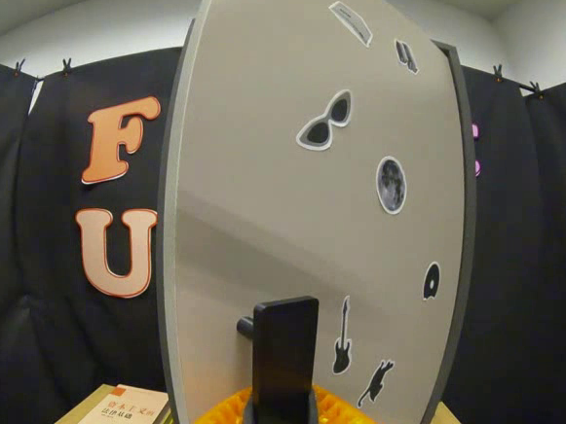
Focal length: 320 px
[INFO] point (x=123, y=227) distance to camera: 83.0cm
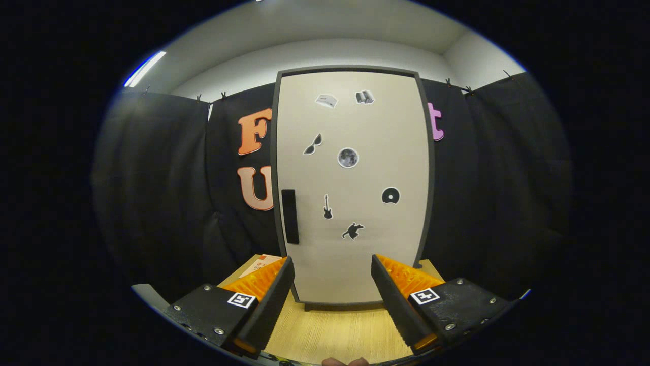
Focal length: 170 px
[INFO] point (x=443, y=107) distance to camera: 72.6cm
